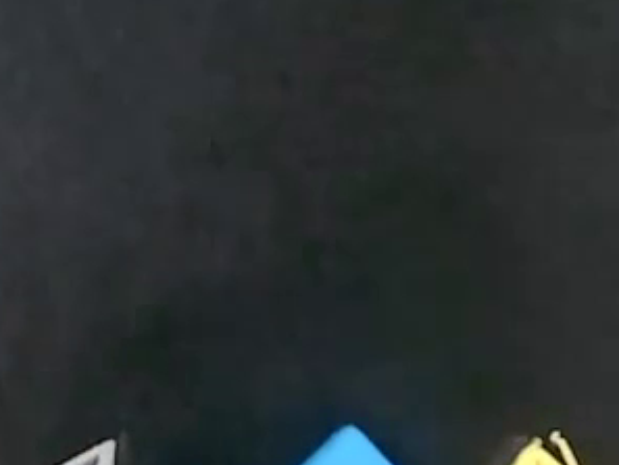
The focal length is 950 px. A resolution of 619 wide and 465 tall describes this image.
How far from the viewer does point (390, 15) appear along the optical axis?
0.148 meters

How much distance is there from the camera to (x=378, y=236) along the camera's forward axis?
14.2 centimetres

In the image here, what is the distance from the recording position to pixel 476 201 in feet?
0.476

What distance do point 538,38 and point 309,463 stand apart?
0.072 meters

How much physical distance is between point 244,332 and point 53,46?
0.164ft

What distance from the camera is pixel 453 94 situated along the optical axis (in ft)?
0.484

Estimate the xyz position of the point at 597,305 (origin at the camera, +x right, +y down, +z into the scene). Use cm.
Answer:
(4.1, 1.1, 14.4)

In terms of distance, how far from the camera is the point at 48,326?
130mm

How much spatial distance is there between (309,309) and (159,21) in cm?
4.7

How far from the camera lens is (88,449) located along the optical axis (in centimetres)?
12.9

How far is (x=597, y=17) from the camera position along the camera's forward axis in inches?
6.03

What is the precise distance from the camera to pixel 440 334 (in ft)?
0.462

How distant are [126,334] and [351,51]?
0.054 metres

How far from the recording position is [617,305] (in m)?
0.145

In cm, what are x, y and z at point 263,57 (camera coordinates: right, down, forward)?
(-0.7, -2.6, 14.3)

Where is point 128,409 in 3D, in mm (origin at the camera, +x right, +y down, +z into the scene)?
(-25, 25, 131)

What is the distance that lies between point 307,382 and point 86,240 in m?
0.038
